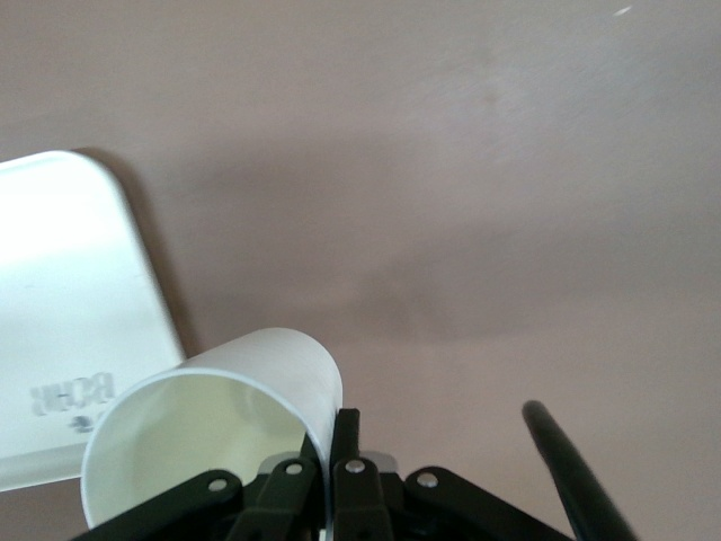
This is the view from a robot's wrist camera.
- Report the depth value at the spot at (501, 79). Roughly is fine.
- 0.25 metres.
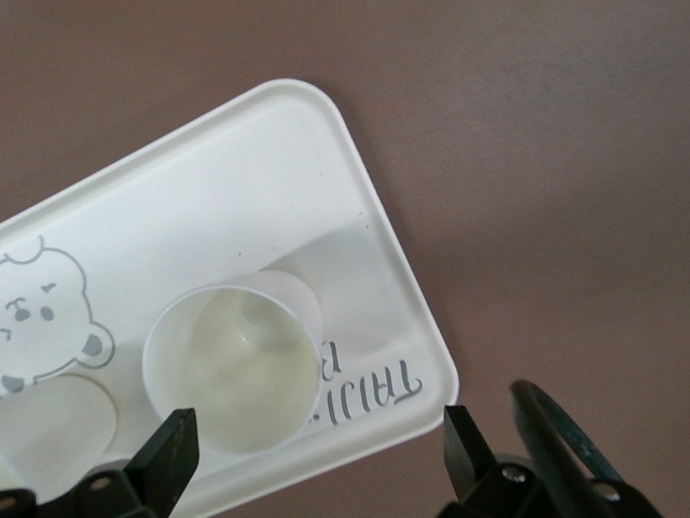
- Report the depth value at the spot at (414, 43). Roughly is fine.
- 0.23 metres.
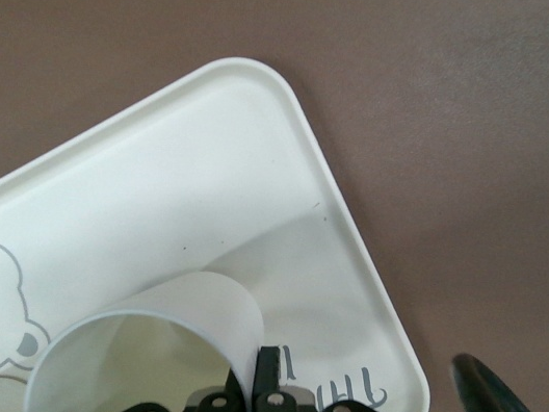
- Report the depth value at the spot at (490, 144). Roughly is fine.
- 0.20 metres.
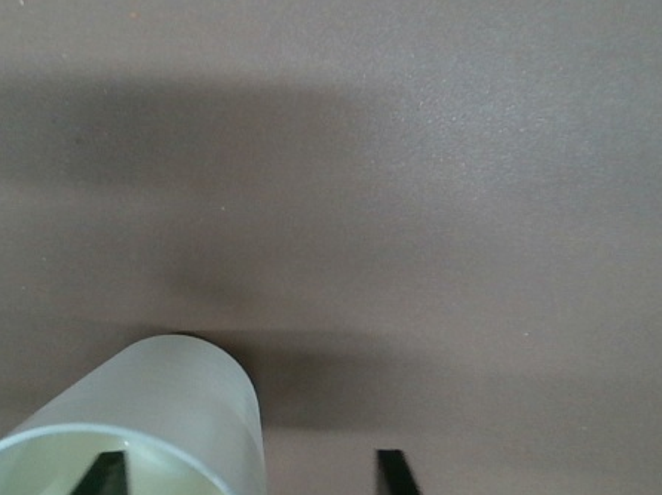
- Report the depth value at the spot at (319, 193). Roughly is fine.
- 0.18 metres.
